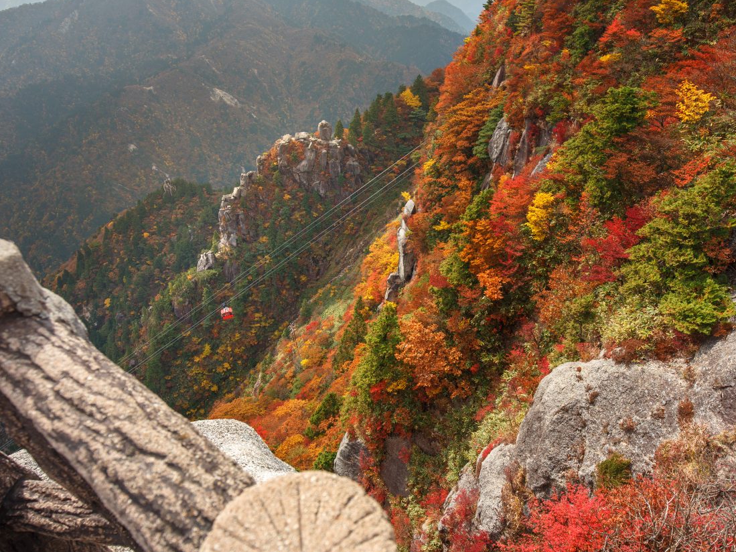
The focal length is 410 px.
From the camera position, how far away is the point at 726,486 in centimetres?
654

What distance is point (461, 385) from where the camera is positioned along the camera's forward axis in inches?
611

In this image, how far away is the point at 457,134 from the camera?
2772 cm

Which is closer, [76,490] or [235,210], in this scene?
[76,490]

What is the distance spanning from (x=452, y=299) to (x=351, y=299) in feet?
84.1

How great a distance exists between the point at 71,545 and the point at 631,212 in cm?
1355

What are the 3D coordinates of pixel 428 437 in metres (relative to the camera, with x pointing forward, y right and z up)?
(15.99, 2.54, -6.58)

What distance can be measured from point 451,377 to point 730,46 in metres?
15.2

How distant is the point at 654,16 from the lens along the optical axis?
18.1 m

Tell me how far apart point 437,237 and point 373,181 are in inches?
1090

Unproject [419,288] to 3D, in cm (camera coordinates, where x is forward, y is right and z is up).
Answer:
(2055, 272, -69)

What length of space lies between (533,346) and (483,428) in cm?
327

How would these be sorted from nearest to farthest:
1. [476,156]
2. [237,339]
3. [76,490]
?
[76,490] → [476,156] → [237,339]

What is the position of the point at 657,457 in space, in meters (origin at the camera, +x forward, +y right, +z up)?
(7.63, 5.99, -3.74)

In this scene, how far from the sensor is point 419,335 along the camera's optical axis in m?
16.2

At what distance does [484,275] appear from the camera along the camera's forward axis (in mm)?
15372

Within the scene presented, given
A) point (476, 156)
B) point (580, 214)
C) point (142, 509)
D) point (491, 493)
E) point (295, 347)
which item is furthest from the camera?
point (295, 347)

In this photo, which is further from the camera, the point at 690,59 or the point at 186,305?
the point at 186,305

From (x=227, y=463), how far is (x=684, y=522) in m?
7.08

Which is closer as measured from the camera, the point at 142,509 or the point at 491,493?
the point at 142,509

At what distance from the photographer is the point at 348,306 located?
40.5m

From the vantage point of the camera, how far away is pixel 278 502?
5.72ft

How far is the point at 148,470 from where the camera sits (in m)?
2.23
